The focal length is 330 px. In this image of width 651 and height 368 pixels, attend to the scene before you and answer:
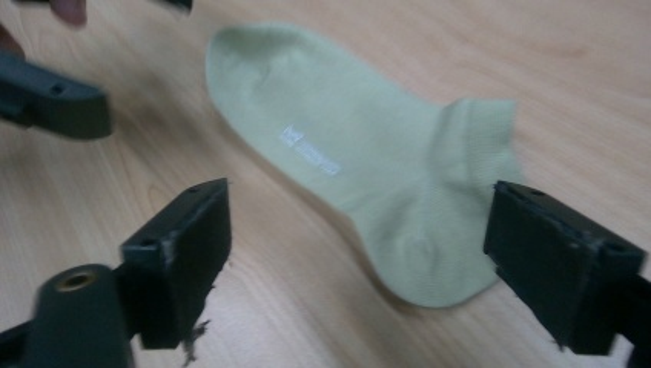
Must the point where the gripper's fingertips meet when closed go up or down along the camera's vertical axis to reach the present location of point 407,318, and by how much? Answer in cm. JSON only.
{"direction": "down", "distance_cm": 5.0}

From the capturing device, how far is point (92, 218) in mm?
188

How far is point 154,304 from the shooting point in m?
0.065

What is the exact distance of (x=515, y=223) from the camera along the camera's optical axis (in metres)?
0.083

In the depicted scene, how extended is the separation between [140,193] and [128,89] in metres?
0.088

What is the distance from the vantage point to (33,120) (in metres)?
0.097

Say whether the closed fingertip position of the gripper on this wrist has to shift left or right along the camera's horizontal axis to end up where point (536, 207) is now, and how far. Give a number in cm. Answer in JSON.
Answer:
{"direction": "right", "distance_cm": 4.0}

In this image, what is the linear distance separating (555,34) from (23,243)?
325 millimetres

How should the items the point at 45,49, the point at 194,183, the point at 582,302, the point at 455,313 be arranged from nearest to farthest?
the point at 582,302, the point at 455,313, the point at 194,183, the point at 45,49

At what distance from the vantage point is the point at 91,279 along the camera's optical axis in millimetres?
61

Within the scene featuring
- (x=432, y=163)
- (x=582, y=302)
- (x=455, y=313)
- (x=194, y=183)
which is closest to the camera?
(x=582, y=302)

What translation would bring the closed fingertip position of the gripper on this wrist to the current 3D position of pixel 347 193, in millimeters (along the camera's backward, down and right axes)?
(-56, -1, 3)

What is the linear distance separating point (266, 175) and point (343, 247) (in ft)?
0.190

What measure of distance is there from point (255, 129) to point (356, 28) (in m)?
0.096

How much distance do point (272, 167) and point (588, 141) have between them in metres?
0.157

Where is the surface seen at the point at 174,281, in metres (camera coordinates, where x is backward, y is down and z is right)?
(-0.065, 0.019, -0.030)

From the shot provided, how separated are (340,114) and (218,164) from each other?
7.5 cm

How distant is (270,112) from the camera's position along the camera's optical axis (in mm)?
199

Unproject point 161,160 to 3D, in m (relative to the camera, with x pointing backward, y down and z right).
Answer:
(-0.198, -0.014, -0.097)

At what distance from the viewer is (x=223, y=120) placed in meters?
0.203

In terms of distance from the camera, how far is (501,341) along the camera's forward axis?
0.425 feet

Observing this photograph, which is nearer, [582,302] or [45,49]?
[582,302]

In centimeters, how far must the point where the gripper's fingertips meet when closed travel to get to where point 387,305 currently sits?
5.7

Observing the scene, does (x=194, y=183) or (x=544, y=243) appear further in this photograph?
(x=194, y=183)

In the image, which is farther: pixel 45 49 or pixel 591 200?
pixel 45 49

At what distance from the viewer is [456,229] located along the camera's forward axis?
15.1 centimetres

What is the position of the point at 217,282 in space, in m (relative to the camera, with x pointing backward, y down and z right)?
(-0.158, 0.047, -0.051)
